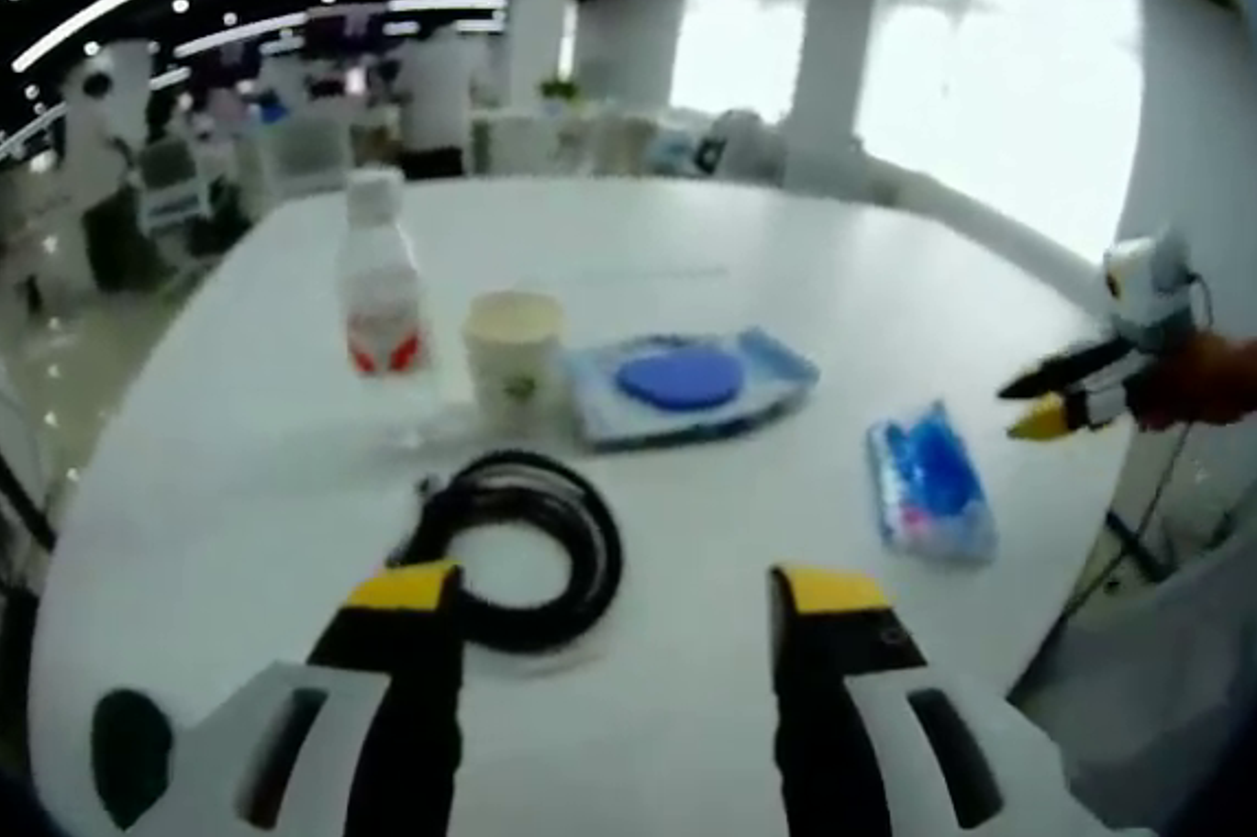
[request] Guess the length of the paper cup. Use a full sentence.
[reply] The estimate for the length of the paper cup is 9.2 centimetres.
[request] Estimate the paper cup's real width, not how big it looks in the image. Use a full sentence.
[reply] A grasp on the paper cup requires a jaw opening of about 5.6 centimetres.
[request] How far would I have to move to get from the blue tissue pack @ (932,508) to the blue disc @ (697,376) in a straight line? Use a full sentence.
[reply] The blue tissue pack @ (932,508) and the blue disc @ (697,376) sit about 21.1 centimetres from each other.
